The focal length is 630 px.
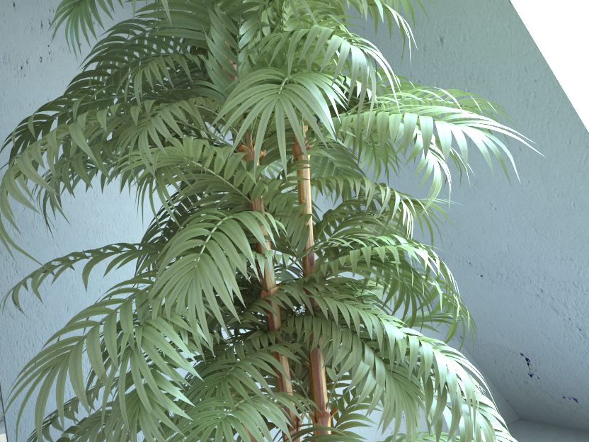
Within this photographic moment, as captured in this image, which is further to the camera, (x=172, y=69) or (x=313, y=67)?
(x=172, y=69)

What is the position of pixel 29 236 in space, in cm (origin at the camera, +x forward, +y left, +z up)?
(195, 82, -5)

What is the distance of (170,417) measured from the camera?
1.14 m

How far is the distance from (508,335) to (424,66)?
1.29 m

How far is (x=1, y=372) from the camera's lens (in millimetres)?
1870

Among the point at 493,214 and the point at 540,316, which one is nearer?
the point at 493,214

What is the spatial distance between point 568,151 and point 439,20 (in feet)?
1.69

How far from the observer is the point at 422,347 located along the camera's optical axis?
0.98 meters

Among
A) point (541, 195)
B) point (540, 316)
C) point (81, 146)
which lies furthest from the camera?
point (540, 316)

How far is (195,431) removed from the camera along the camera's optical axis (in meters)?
0.87

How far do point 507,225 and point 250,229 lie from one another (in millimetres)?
1417

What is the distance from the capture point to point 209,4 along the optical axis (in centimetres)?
116

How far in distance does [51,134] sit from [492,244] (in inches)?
68.8

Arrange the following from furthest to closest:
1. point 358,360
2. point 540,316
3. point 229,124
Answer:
point 540,316 > point 358,360 > point 229,124

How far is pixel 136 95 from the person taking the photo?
1034mm

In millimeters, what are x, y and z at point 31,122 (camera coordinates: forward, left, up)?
(1070, 443, 165)

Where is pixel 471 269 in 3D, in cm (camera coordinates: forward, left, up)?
(243, -69, -19)

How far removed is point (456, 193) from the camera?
2164mm

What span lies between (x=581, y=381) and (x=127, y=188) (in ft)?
6.28

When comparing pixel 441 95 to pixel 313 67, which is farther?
pixel 441 95

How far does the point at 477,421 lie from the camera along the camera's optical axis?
946 millimetres

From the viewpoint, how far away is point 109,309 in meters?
0.91

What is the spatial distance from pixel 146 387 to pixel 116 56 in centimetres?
71
